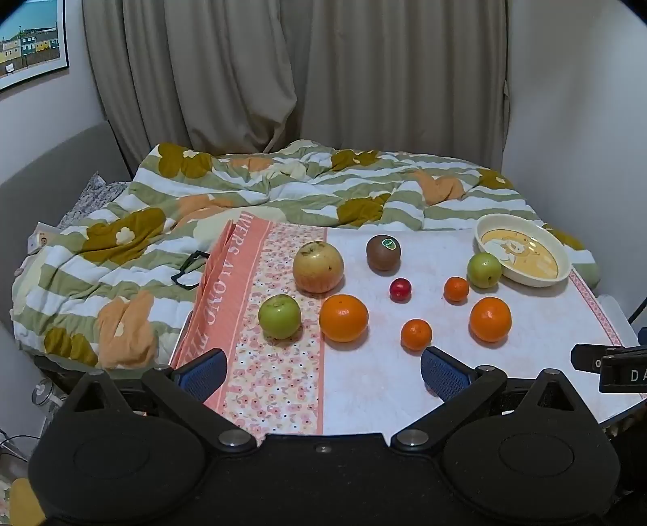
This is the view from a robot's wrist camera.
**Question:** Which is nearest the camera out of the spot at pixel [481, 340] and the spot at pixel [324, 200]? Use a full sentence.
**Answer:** Comparing the spot at pixel [481, 340] and the spot at pixel [324, 200], the smaller distance from the camera belongs to the spot at pixel [481, 340].

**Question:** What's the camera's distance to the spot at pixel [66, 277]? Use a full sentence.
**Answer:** The spot at pixel [66, 277] sits 665 millimetres from the camera.

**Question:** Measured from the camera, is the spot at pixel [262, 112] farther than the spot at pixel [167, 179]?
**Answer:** Yes.

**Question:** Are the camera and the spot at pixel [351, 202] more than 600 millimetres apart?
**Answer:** Yes.

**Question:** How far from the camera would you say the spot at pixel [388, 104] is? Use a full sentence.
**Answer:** The depth at the spot at pixel [388, 104] is 1319 millimetres.

